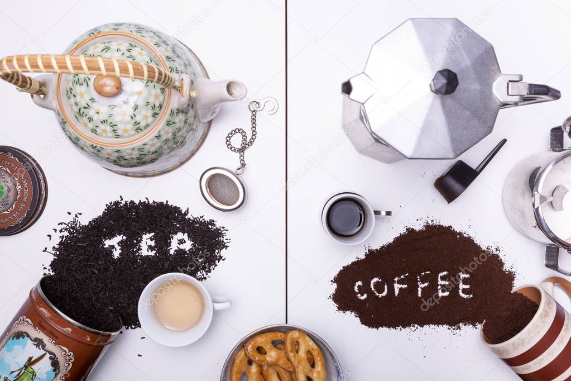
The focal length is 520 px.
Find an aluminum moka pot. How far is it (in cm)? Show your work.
Location: (429, 92)
Endpoints: (344, 114), (556, 90)
Apparent size = √((556 − 344)² + (114 − 90)²) = 213 px
True size ≈ 19.0 cm
Depth = focal length × true size ÷ apparent size = 520 × 19.0 ÷ 213 = 46.4 cm
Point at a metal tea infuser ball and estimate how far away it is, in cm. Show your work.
Location: (226, 179)
Endpoints: (215, 207), (265, 98)
Apparent size = √((265 − 215)² + (207 − 98)²) = 120 px
True size ≈ 13.4 cm
Depth = focal length × true size ÷ apparent size = 520 × 13.4 ÷ 120 = 58.1 cm
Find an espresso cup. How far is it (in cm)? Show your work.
Location: (166, 332)
Endpoints: (138, 311), (230, 305)
Apparent size = √((230 − 138)² + (311 − 305)²) = 92 px
True size ≈ 9.8 cm
Depth = focal length × true size ÷ apparent size = 520 × 9.8 ÷ 92 = 55.4 cm
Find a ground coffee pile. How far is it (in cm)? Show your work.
Location: (426, 281)
Endpoints: (335, 290), (513, 275)
Apparent size = √((513 − 335)² + (290 − 275)²) = 179 px
True size ≈ 20.3 cm
Depth = focal length × true size ÷ apparent size = 520 × 20.3 ÷ 179 = 59.0 cm
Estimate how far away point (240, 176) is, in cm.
57.9
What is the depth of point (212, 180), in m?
0.576
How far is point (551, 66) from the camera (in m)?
0.591
